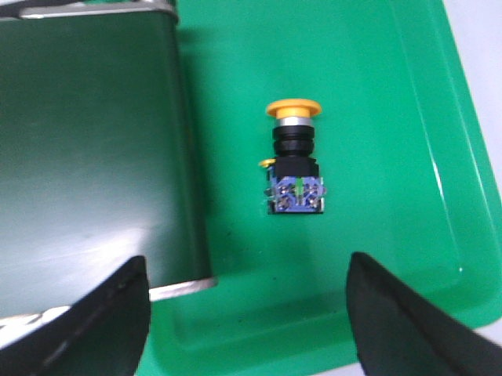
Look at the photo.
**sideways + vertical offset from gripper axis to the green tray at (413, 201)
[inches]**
4.9 inches to the right, then 2.0 inches down.

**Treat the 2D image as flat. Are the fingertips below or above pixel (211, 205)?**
Below.

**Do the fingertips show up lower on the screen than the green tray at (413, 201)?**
Yes.

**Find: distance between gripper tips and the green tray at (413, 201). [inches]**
8.9 inches.

